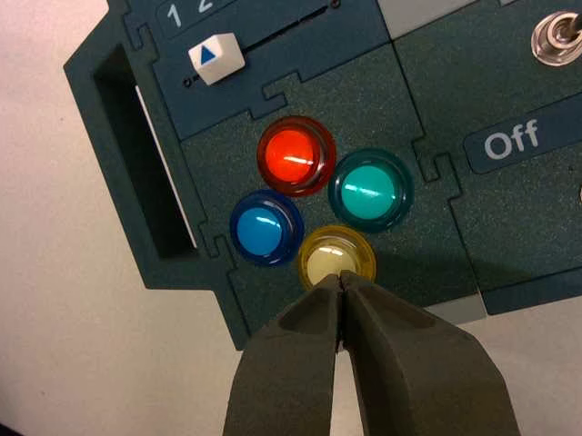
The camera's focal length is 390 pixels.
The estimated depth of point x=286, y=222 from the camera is 6.2 in.
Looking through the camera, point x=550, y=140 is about 4.8 in away.
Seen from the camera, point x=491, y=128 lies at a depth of 5.1 in.
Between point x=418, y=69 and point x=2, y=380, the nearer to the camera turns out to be point x=418, y=69.
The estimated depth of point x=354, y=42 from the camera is 5.6 in.
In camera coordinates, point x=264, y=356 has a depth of 3.0 in.
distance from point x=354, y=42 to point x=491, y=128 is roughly 2.3 in
